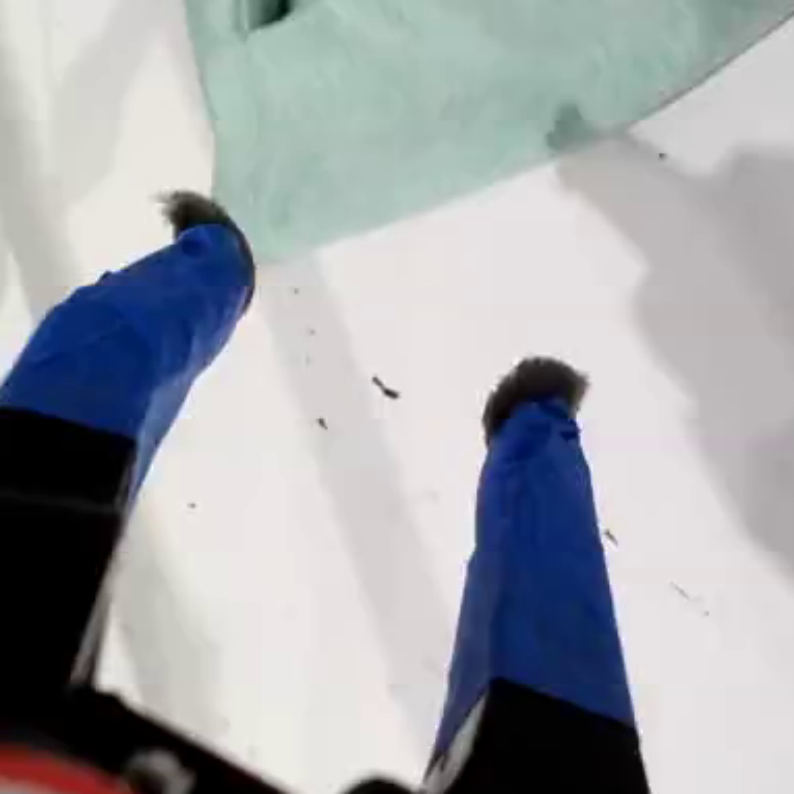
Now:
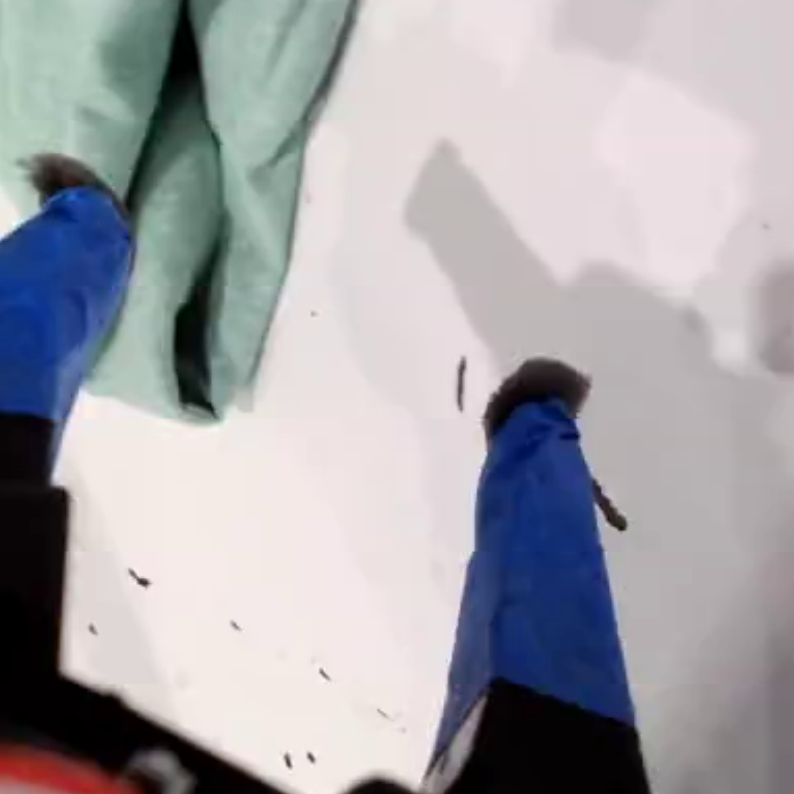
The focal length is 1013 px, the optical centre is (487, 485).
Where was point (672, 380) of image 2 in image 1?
out of view
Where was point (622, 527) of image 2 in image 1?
out of view
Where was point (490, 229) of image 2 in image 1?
out of view
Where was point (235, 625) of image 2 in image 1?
hidden
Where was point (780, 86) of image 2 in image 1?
out of view
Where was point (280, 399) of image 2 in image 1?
[600, 246]
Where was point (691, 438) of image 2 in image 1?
out of view
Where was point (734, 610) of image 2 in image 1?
out of view
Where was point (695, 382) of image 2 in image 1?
out of view
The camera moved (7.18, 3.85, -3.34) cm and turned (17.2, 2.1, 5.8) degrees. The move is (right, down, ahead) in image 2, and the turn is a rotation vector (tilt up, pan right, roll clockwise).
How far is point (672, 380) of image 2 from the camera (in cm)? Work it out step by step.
Same point in image 1: out of view, so can't triangulate
Depth by eye ≈ 20.5 cm
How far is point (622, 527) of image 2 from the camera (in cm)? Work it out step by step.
Same point in image 1: out of view, so can't triangulate
Depth by eye ≈ 21.4 cm
